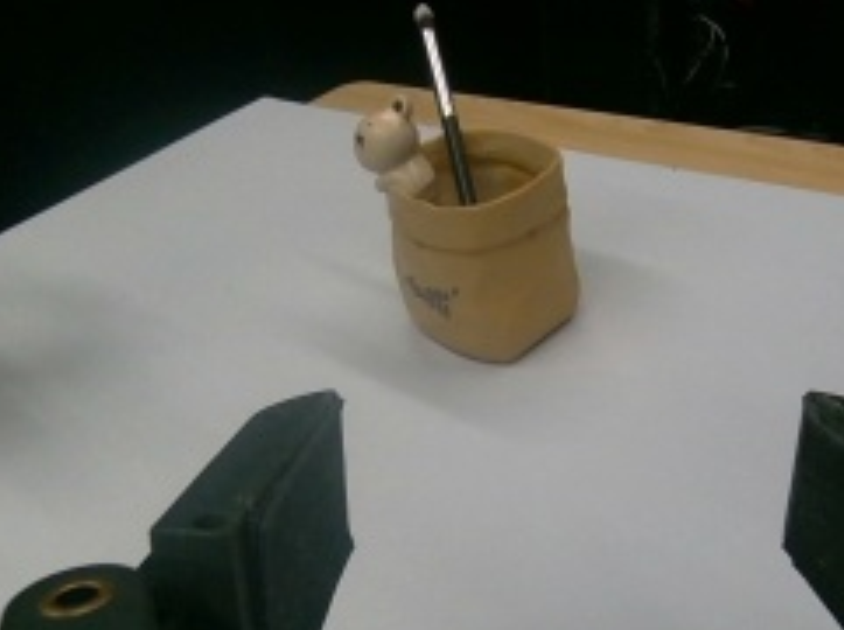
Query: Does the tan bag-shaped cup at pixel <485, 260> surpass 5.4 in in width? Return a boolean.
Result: false
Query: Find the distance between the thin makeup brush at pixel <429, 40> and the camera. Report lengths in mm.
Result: ~319 mm
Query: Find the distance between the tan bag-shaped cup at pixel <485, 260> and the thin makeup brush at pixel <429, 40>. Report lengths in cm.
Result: ~10.3 cm
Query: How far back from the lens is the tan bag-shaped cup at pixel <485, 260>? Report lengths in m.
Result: ~0.298 m
